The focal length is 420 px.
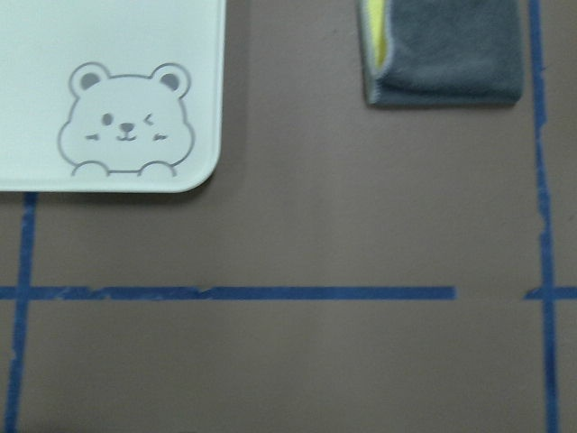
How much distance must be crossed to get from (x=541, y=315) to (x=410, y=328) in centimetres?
11.4

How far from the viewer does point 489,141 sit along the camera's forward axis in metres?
0.361

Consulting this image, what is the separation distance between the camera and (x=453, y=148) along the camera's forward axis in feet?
1.174

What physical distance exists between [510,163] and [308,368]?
244 millimetres

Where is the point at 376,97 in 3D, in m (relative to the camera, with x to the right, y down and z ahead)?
(0.073, -0.099, 0.353)

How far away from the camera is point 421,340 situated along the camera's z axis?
340 mm

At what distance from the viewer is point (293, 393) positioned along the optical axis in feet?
1.078

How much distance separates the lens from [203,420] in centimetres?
32.2

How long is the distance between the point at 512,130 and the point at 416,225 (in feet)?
0.397

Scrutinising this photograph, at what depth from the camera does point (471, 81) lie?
35.2cm

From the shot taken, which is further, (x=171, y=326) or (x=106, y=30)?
(x=106, y=30)

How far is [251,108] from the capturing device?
350mm

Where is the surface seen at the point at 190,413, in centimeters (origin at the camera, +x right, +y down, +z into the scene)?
(-7.6, 15.3, 32.2)

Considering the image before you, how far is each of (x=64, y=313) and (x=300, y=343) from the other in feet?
0.610

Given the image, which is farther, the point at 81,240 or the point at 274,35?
the point at 274,35

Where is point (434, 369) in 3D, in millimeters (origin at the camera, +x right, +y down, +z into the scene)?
(117, 125, 339)

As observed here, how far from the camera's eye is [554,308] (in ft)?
1.156

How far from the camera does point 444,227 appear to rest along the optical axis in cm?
35.1

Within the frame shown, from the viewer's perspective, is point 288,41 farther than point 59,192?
Yes

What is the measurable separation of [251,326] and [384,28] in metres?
0.268

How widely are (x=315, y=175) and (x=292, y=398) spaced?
0.179 m
